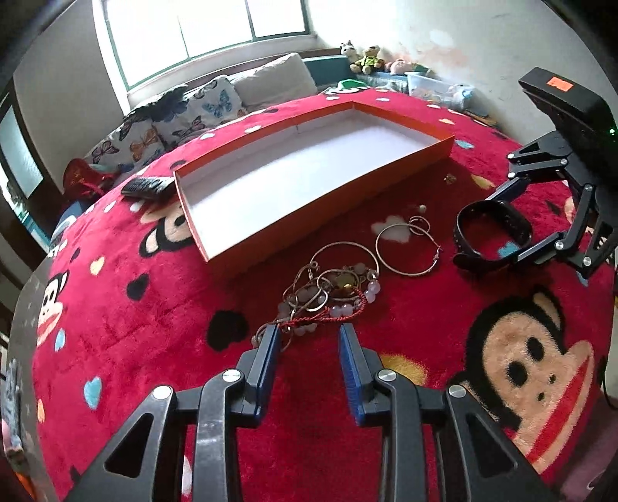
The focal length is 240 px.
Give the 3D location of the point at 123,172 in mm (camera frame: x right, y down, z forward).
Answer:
(-1197, -619, 1086)

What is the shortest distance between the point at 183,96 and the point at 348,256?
175.7 cm

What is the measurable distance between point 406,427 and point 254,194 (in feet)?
0.758

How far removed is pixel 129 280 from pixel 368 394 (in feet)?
0.790

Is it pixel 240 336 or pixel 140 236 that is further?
pixel 140 236

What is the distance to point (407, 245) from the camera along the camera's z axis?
0.556ft

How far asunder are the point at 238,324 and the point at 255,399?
0.088 m

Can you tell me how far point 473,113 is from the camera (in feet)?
3.478

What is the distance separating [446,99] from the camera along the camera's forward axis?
3.487 ft

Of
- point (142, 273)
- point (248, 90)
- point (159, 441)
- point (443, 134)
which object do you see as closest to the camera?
point (159, 441)

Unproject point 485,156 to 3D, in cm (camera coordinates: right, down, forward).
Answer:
(25.5, -16.2, 24.4)

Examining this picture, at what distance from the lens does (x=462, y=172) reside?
8.73 inches

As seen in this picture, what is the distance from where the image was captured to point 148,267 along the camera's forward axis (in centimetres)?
20.1

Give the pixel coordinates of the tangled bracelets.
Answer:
(328, 293)

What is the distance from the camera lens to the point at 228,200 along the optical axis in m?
0.232

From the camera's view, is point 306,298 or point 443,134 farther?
point 443,134

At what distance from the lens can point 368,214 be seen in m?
0.194

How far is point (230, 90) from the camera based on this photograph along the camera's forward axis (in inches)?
48.14
